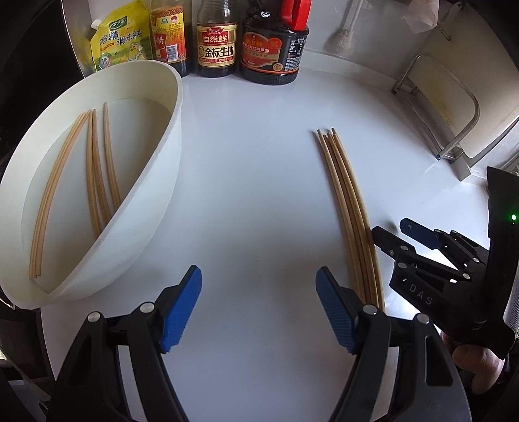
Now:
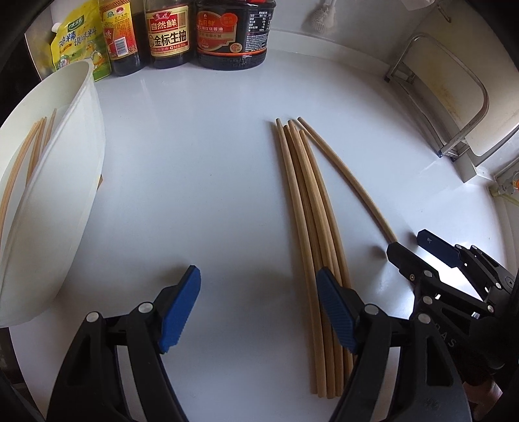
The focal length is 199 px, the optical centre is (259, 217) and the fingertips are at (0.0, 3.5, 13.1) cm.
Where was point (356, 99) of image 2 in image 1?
[369, 113]
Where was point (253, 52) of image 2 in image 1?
[290, 71]
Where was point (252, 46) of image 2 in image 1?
[290, 66]
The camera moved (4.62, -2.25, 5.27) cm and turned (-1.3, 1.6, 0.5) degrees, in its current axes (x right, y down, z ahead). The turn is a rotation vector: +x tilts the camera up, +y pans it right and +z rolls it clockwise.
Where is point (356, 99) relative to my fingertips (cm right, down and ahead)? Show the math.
Match in image 1: (369, 113)
Lens distortion: too large to triangulate
Estimated depth ≈ 22.3 cm
Right of the camera ≈ 13.9 cm
Down from the camera ≈ -16.9 cm
From the fingertips = (right, down, depth) - fingertips = (13.9, -16.9, 22.3) - (0.0, 3.5, 13.1) = (13.9, -20.4, 9.2) cm
Would closing now pinch that exact spot? no
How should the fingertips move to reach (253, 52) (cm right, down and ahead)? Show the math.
Match in image 1: (290, 71)
Lens distortion: too large to triangulate
Estimated depth ≈ 18.8 cm
Right of the camera ≈ -0.7 cm
Down from the camera ≈ -21.0 cm
From the fingertips = (right, down, depth) - fingertips = (-0.7, -21.0, 18.8) - (0.0, 3.5, 13.1) = (-0.7, -24.5, 5.7) cm
Would closing now pinch that exact spot? no
